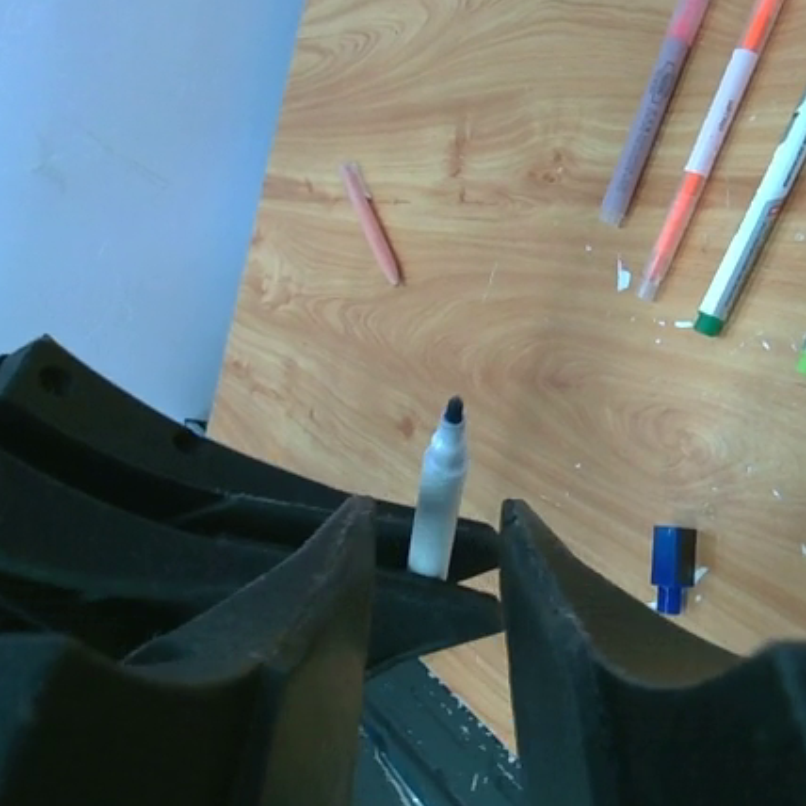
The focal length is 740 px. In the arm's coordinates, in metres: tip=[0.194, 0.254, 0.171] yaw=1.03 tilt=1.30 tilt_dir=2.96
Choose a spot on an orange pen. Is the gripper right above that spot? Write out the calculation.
Orange pen: pixel (716, 130)
Spot straight below the gripper: (434, 515)
Error right in the image: about -0.009 m, after correcting for the viewing angle (in raw pixels, the point is right of the landing spot)
Error up in the image: about 0.164 m
Image right, in the arm's axes = (cos(yaw), sin(yaw)) = (cos(1.03), sin(1.03)) = (0.515, 0.857)
Image up, in the arm's axes = (-sin(yaw), cos(yaw)) = (-0.857, 0.515)
Move = error right * image right + error up * image up = -0.009 * (0.515, 0.857) + 0.164 * (-0.857, 0.515) = (-0.145, 0.077) m
New position = tip + move = (0.194, 0.254) + (-0.145, 0.077) = (0.049, 0.331) m
Distance to move = sqrt((-0.145)^2 + 0.077^2) = 0.164 m
Lined up (within 0.02 m)? 0.164 >= 0.02, so no
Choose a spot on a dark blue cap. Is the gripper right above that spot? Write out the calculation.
Dark blue cap: pixel (671, 565)
Spot straight below the gripper: (434, 515)
Error right in the image: about -0.045 m, after correcting for the viewing angle (in raw pixels, the point is right of the landing spot)
Error up in the image: about -0.003 m
Image right, in the arm's axes = (cos(yaw), sin(yaw)) = (cos(1.03), sin(1.03)) = (0.515, 0.857)
Image up, in the arm's axes = (-sin(yaw), cos(yaw)) = (-0.857, 0.515)
Move = error right * image right + error up * image up = -0.045 * (0.515, 0.857) + (-0.003) * (-0.857, 0.515) = (-0.021, -0.040) m
New position = tip + move = (0.194, 0.254) + (-0.021, -0.040) = (0.173, 0.214) m
Distance to move = sqrt((-0.021)^2 + (-0.040)^2) = 0.045 m
Lined up (within 0.02 m)? 0.045 >= 0.02, so no
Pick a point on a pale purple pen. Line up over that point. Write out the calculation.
Pale purple pen: pixel (658, 102)
Spot straight below the gripper: (434, 515)
Error right in the image: about -0.032 m, after correcting for the viewing angle (in raw pixels, the point is right of the landing spot)
Error up in the image: about 0.192 m
Image right, in the arm's axes = (cos(yaw), sin(yaw)) = (cos(1.03), sin(1.03)) = (0.515, 0.857)
Image up, in the arm's axes = (-sin(yaw), cos(yaw)) = (-0.857, 0.515)
Move = error right * image right + error up * image up = -0.032 * (0.515, 0.857) + 0.192 * (-0.857, 0.515) = (-0.181, 0.071) m
New position = tip + move = (0.194, 0.254) + (-0.181, 0.071) = (0.013, 0.325) m
Distance to move = sqrt((-0.181)^2 + 0.071^2) = 0.194 m
Lined up to begin with (within 0.02 m)? 0.194 >= 0.02, so no
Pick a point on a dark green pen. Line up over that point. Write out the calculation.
Dark green pen: pixel (789, 159)
Spot straight below the gripper: (434, 515)
Error right in the image: about 0.018 m
Error up in the image: about 0.137 m
Image right, in the arm's axes = (cos(yaw), sin(yaw)) = (cos(1.03), sin(1.03)) = (0.515, 0.857)
Image up, in the arm's axes = (-sin(yaw), cos(yaw)) = (-0.857, 0.515)
Move = error right * image right + error up * image up = 0.018 * (0.515, 0.857) + 0.137 * (-0.857, 0.515) = (-0.108, 0.086) m
New position = tip + move = (0.194, 0.254) + (-0.108, 0.086) = (0.086, 0.340) m
Distance to move = sqrt((-0.108)^2 + 0.086^2) = 0.138 m
Lined up to begin with (within 0.02 m)? 0.138 >= 0.02, so no
